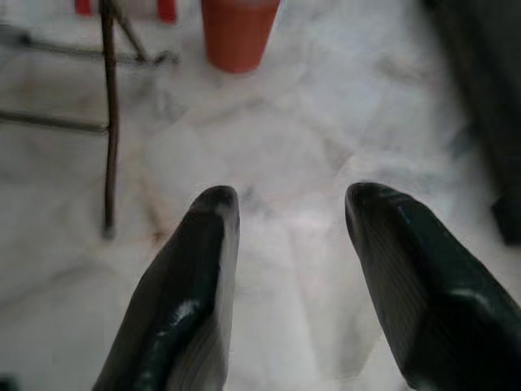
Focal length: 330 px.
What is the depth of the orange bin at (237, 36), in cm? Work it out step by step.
Real size ≈ 19.1 cm
Opposite edges: (204, 36), (269, 36)
Apparent size = 269 − 204 = 65 px
Depth = focal length × real size / apparent size = 330 × 19.1 / 65 = 97.0 cm
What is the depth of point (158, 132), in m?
0.912
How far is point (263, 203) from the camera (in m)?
0.855
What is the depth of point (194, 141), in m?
0.915
